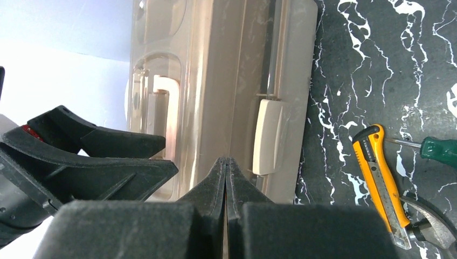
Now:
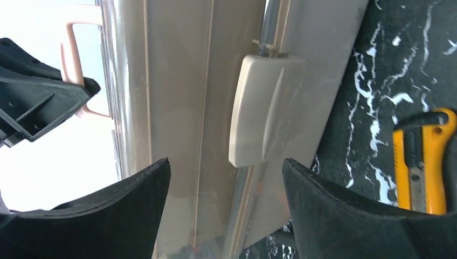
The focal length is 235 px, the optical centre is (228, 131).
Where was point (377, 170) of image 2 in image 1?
[348, 174]
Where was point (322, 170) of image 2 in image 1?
[309, 189]
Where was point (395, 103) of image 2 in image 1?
[348, 128]
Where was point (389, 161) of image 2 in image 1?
[354, 166]
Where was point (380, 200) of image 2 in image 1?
[356, 196]
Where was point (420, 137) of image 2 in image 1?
[369, 142]
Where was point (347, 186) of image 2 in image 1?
[331, 195]
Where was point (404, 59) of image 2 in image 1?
[346, 102]
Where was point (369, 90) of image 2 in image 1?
[330, 123]
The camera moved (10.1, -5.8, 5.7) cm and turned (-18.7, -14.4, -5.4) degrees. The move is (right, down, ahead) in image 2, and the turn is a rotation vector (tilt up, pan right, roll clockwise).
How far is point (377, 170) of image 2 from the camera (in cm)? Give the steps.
In image 1: (348, 174)
Lens distortion: small
Without the rotation = (348, 174) rotated by (18.7, 14.4, 5.4) degrees = (431, 113)
Parallax in y = 113 - 170 = -57 px
Pixels from centre = 113 - 131 = -18 px
Depth = (focal length × move down - pixels from centre × move ahead) / parallax = (235 × (-5.8) - (-18) × 5.7) / (-57) = (-1363 - (-102.6)) / (-57) = -1260.4 / (-57) = 22.1 cm
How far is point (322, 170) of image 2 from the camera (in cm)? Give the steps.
In image 1: (309, 189)
Lens distortion: small
Without the rotation = (309, 189) rotated by (18.7, 14.4, 5.4) degrees = (376, 124)
Parallax in x = 376 - 322 = 54 px
Pixels from centre = 376 - 228 = 148 px
Depth = (focal length × move right - pixels from centre × move ahead) / parallax = (235 × 10.1 - 148 × 5.7) / 54 = (2373.5 - 843.6) / 54 = 1529.9 / 54 = 28.3 cm
